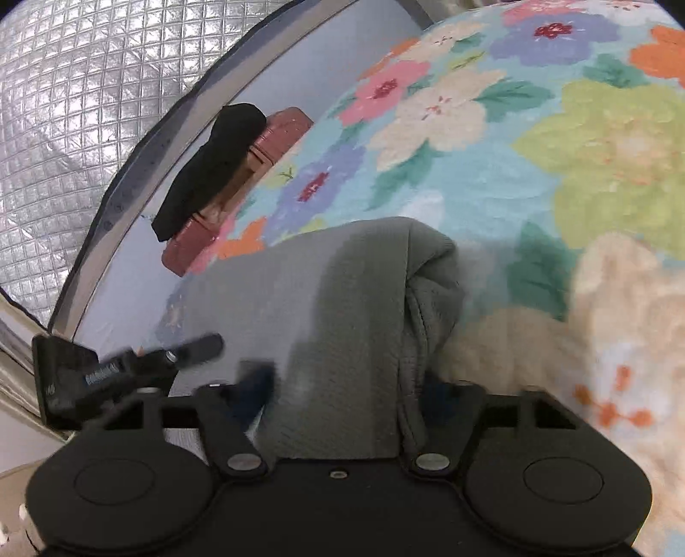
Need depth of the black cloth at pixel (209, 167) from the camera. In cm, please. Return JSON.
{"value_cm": 53.7}
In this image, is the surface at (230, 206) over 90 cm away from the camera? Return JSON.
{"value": false}
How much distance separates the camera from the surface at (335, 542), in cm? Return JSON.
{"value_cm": 3.8}
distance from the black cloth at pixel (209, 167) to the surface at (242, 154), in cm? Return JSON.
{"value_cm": 7.1}
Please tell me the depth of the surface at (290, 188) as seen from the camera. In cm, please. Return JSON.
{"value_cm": 42.0}
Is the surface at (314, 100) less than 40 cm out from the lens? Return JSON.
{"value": false}
